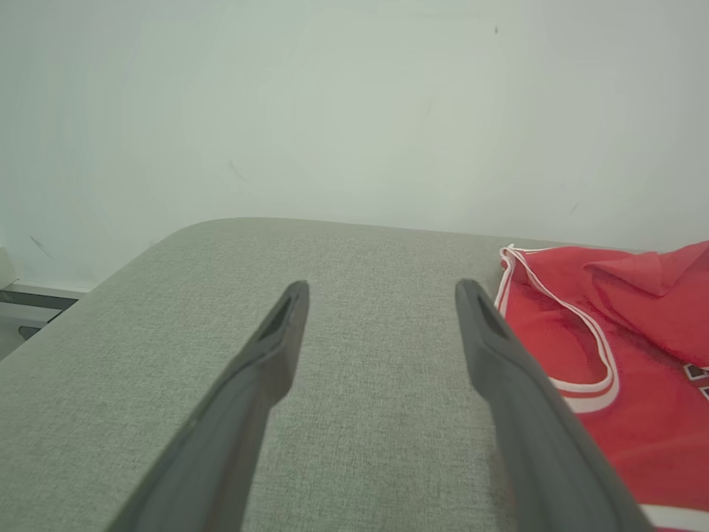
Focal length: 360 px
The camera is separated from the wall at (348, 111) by 56.7 cm.
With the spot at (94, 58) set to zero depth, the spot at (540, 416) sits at -52.4 cm.
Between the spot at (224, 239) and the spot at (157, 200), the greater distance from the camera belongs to the spot at (157, 200).
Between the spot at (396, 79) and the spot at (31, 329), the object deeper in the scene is the spot at (31, 329).
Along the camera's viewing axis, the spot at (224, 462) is 6.2 cm out.
